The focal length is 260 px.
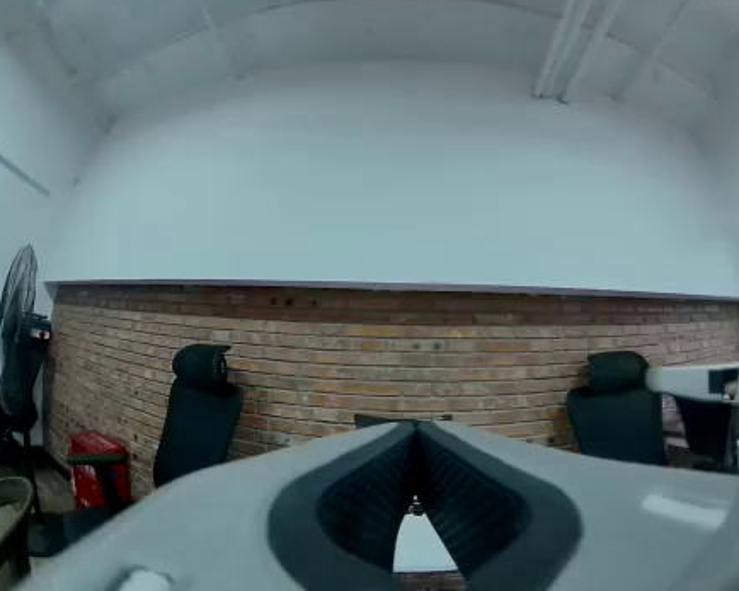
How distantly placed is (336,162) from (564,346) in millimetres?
1363

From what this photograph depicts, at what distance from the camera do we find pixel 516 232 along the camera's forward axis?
0.956 m

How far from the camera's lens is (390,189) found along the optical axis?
42.67 inches

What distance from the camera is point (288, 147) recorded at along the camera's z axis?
1.243 m

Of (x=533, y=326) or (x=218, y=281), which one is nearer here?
(x=533, y=326)

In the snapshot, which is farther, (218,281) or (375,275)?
(218,281)

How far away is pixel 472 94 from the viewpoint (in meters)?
1.243

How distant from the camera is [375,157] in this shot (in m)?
1.151

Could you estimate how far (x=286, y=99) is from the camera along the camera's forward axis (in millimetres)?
1382

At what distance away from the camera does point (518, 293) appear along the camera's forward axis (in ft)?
3.342

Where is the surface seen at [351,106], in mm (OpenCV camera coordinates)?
(-135, -1067, 1288)

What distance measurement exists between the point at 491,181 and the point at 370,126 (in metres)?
0.685

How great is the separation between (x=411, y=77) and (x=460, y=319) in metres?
1.528

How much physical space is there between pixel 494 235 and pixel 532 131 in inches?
31.07

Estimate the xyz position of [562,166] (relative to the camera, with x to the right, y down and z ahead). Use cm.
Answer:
(98.4, -70.1, 103.1)

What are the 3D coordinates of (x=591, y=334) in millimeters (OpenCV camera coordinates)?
(1021, 183, 915)

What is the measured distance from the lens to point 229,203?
1188mm

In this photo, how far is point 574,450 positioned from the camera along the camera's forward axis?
783 mm

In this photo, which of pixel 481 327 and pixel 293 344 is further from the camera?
pixel 293 344

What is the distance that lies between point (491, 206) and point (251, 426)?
55.35 inches

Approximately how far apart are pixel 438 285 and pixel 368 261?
0.285 m
